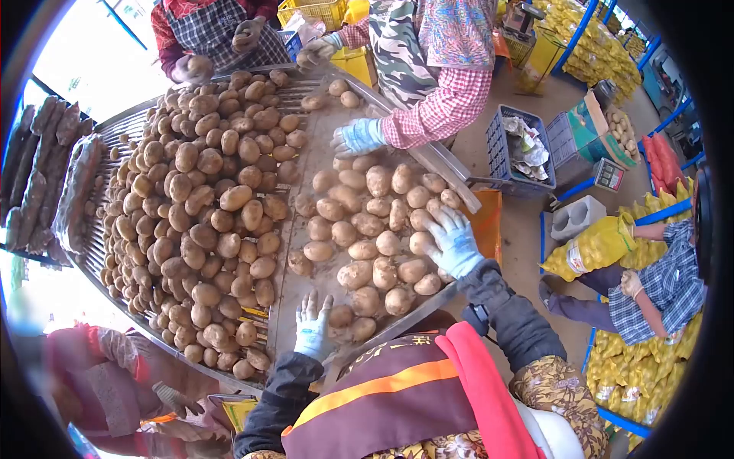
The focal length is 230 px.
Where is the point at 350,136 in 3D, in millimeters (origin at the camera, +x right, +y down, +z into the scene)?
(-16, -210, 516)

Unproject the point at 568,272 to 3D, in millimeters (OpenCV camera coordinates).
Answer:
(1117, 237, 840)

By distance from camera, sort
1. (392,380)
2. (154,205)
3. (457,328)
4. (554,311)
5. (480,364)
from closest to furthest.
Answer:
(480,364), (392,380), (457,328), (154,205), (554,311)

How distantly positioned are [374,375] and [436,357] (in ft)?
0.285

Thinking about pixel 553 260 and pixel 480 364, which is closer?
pixel 480 364

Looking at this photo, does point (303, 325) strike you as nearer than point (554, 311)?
Yes

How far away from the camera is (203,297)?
442 millimetres

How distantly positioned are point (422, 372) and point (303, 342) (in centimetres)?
26.4

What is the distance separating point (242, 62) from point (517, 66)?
2196 millimetres

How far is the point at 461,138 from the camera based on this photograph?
1223 millimetres

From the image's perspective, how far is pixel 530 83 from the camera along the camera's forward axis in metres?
1.244

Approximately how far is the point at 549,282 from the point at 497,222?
91.1cm

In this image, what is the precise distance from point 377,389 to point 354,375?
6.6 centimetres

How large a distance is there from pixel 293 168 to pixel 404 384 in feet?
1.671

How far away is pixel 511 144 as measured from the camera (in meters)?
1.069

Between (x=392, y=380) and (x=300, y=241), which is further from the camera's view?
(x=300, y=241)

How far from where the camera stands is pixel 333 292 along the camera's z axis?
0.546 meters

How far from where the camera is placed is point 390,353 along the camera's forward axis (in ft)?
0.986

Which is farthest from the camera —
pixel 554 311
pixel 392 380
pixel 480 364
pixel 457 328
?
pixel 554 311

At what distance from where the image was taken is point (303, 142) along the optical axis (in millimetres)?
597

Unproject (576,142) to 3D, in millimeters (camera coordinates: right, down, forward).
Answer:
(1112, -432, 725)

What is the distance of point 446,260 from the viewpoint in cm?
42.2

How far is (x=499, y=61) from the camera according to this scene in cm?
118.6
